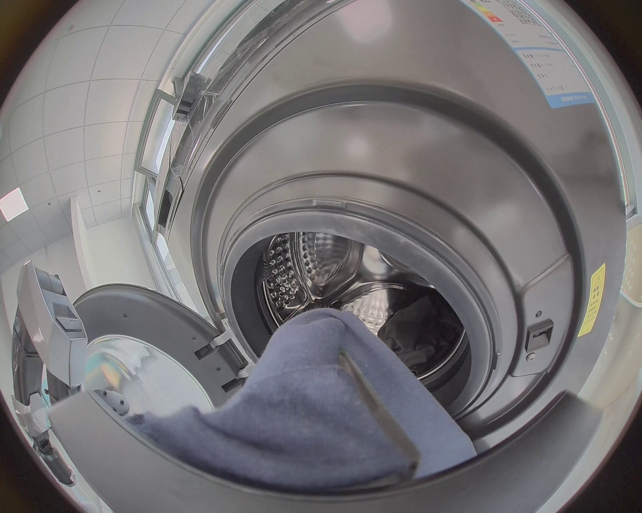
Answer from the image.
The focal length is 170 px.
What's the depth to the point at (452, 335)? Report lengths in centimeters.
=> Estimated at 26.3 cm.
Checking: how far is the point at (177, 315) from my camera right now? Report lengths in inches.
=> Around 8.7 in.
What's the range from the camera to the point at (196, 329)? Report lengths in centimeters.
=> I'd estimate 23.1 cm.
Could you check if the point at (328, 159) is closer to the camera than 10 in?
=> yes
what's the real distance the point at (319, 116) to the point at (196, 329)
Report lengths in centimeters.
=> It comes to 32.0 cm.
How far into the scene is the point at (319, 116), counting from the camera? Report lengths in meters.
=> Depth: 0.087 m.
